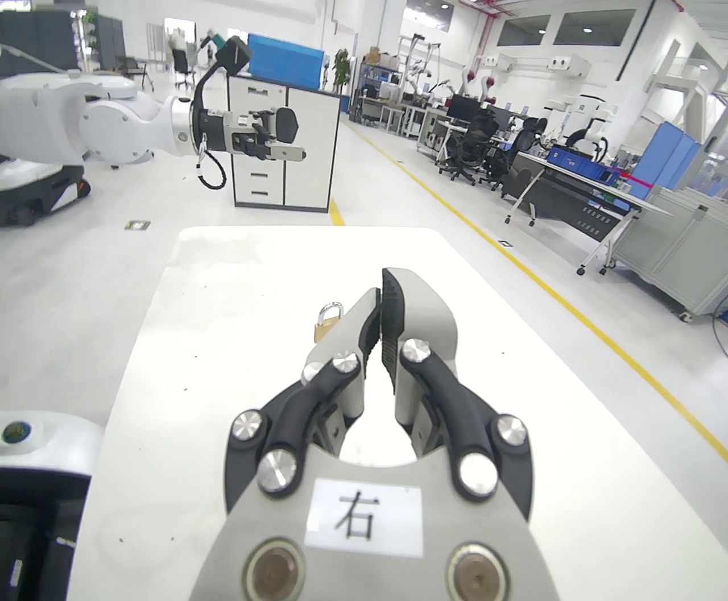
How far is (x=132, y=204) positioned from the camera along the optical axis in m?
1.92

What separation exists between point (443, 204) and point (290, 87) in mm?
2078

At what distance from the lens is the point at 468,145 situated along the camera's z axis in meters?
4.17

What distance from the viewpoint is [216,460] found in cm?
24.3

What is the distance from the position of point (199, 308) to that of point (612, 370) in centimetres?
199.2

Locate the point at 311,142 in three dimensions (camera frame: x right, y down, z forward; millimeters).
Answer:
(-458, -1073, 1953)

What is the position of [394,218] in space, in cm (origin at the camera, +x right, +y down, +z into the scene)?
(20.5, -67.1, 259.5)

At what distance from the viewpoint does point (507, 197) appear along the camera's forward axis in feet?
13.63

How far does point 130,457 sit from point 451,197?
3749 mm

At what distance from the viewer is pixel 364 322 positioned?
0.11m

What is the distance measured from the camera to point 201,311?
1.260ft

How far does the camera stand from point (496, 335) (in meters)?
0.45

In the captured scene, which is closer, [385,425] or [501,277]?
[385,425]

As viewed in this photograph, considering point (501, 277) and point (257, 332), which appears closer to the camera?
point (257, 332)

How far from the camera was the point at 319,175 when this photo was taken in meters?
2.13

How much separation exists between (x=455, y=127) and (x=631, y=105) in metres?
2.88

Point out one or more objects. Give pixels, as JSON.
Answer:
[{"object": "padlock", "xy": [327, 324]}]

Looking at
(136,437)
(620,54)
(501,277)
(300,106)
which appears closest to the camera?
(136,437)
